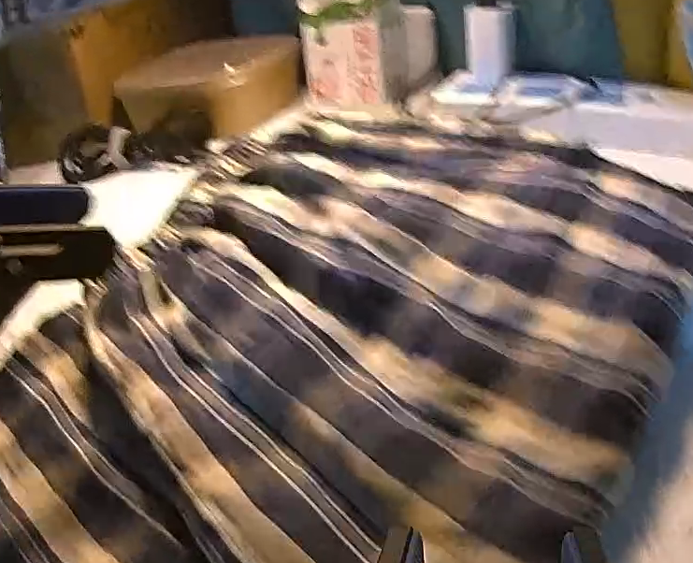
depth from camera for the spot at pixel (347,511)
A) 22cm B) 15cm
B
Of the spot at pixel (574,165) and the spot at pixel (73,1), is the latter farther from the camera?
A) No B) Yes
B
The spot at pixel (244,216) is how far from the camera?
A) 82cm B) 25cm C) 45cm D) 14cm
B
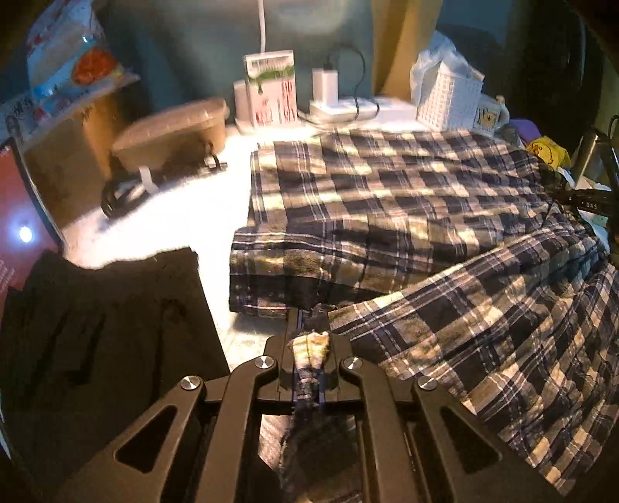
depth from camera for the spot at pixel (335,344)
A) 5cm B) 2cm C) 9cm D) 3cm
C
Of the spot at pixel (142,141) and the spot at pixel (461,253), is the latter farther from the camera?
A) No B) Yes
A
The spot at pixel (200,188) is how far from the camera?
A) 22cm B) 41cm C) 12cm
A
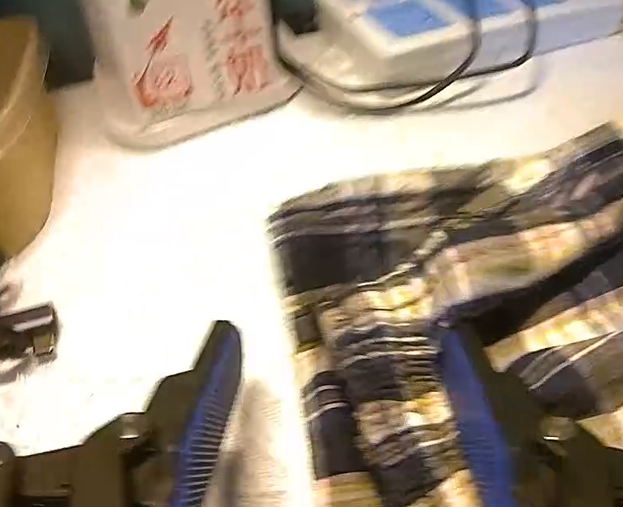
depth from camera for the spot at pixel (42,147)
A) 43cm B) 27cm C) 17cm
C
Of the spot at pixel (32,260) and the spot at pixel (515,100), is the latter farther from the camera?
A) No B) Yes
B
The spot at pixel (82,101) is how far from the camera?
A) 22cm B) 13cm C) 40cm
A
